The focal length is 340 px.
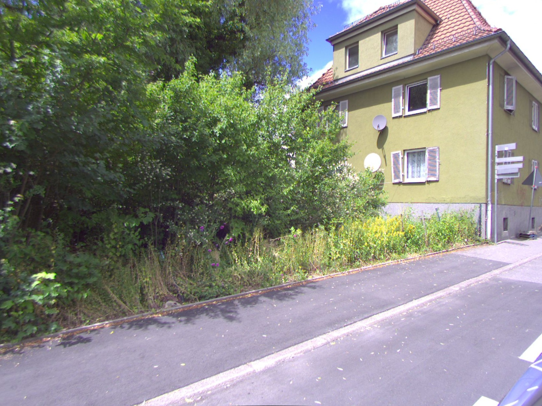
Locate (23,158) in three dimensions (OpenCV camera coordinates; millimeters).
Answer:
(-3177, -549, 4314)

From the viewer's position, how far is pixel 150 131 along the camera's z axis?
5.26m

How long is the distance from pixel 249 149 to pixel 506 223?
12.0 meters

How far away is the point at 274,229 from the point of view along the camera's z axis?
7.54m

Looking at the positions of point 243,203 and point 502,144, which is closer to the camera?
point 243,203

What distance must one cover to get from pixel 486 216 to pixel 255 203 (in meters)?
9.32

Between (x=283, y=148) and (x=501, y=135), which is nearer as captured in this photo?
(x=283, y=148)

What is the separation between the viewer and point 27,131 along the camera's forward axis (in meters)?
3.45

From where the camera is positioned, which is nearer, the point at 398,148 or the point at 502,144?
the point at 502,144

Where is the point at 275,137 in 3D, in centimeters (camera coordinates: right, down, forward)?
(9, -127, 676)

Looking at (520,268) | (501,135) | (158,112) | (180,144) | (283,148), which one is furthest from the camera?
(501,135)

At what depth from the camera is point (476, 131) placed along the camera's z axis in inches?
477

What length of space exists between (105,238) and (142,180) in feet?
3.85

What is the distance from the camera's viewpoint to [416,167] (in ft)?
46.3

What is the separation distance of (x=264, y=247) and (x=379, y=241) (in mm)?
3154

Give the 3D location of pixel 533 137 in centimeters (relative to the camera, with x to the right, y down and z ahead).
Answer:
(1219, -293, 1561)

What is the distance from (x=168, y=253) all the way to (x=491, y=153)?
37.2 ft

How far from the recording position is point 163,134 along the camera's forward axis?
5.20 m

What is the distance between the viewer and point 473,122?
39.9 ft

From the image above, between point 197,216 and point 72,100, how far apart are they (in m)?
2.59

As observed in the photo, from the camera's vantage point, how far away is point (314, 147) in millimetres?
8943

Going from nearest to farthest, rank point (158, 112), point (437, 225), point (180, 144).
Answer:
point (180, 144)
point (158, 112)
point (437, 225)

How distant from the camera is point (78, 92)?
3.64 meters
